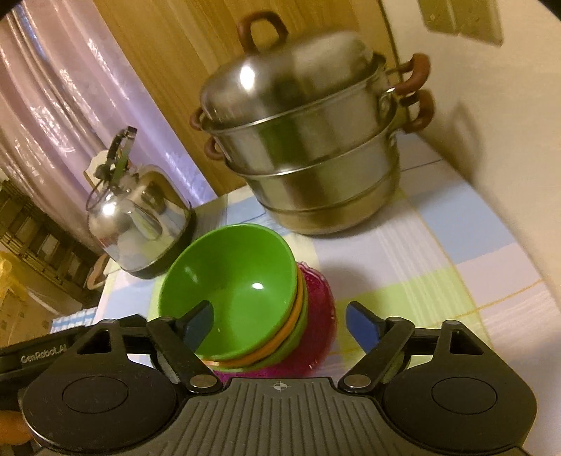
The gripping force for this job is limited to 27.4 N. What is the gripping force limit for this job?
The gripping force limit is 27.4 N.

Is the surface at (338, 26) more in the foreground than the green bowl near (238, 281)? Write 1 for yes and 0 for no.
0

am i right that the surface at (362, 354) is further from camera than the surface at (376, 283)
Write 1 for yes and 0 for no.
0

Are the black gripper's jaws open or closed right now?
The gripper is open, with a clear gap between its two jaws.

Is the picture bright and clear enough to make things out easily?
Yes, the scene is well lit and the main objects are reasonably sharp.

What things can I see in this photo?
I can see a stack of colourful bowls, a metal kettle, a tiered metal pot with a lid, a pastel checked surface, a curtain and a black gripper.

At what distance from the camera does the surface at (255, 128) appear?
About 28 centimetres.

